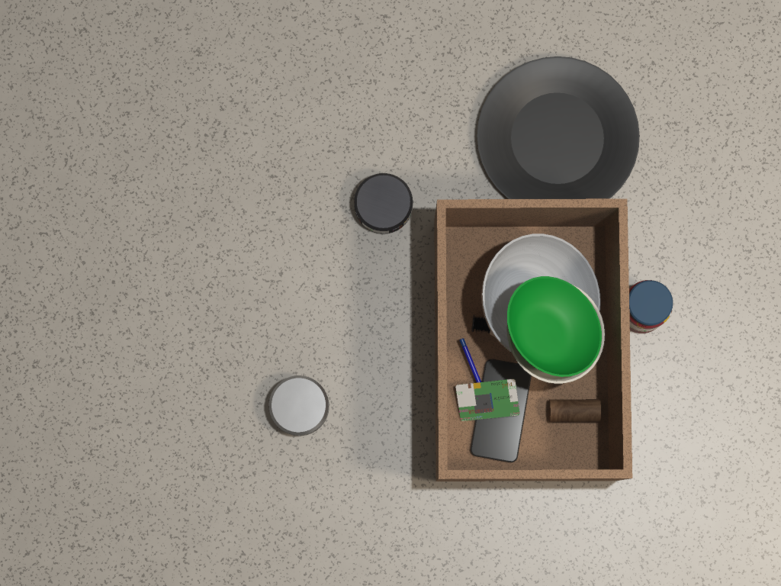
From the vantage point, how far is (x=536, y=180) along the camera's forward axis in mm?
2692

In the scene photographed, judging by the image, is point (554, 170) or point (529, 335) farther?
point (554, 170)

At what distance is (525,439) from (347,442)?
25.6cm

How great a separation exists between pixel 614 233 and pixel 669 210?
0.513ft

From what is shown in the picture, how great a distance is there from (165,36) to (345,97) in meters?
0.281

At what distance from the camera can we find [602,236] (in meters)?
2.683

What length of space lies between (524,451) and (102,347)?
62.7 cm

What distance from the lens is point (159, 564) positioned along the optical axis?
103.58 inches

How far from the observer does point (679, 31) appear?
2.723 m

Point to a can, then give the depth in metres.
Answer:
[299, 405], 2.623 metres

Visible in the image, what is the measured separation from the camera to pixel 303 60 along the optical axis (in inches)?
107.04

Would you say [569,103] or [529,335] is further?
[569,103]

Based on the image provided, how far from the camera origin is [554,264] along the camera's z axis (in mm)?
2622

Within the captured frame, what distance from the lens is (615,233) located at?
2.563 metres

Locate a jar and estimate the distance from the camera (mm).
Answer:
(649,306), 2571 mm

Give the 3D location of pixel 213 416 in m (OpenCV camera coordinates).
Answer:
(-0.255, 0.177, 2.656)

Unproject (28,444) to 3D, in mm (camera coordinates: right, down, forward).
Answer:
(-520, 218, 2652)

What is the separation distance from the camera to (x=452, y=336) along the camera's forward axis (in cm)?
266.6
